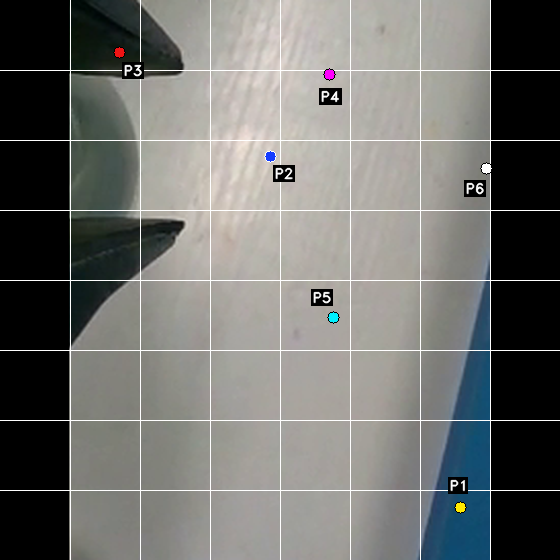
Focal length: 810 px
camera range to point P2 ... 29.5 centimetres
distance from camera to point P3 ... 11.2 centimetres
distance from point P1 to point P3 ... 23.2 centimetres
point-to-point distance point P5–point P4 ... 9.2 centimetres
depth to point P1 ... 29.6 centimetres
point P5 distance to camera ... 29.7 centimetres
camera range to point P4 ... 30.3 centimetres
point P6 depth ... 31.6 centimetres
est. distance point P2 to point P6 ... 8.8 centimetres
